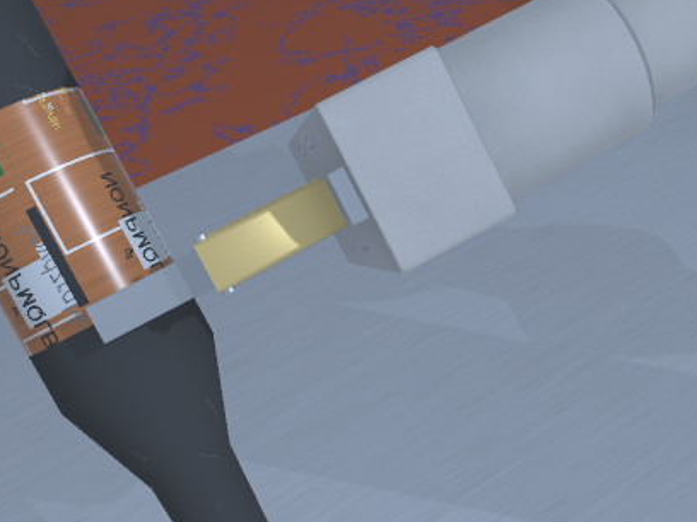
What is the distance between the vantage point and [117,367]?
360 mm

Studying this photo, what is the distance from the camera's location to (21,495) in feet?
1.70

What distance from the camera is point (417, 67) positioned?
328 millimetres

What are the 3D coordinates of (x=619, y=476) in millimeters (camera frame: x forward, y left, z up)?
(461, -118, -94)

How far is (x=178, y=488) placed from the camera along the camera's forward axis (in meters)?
0.38

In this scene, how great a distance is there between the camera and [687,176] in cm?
62.4

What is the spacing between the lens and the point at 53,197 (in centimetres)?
35.7

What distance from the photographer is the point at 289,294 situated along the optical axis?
60.4 centimetres

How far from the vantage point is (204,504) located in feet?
1.24

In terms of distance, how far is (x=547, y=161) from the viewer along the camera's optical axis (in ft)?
1.26

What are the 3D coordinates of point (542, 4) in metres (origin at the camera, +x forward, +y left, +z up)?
(0.389, -0.070, 0.093)

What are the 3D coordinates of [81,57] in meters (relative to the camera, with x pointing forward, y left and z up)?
(2.736, 0.665, 0.508)
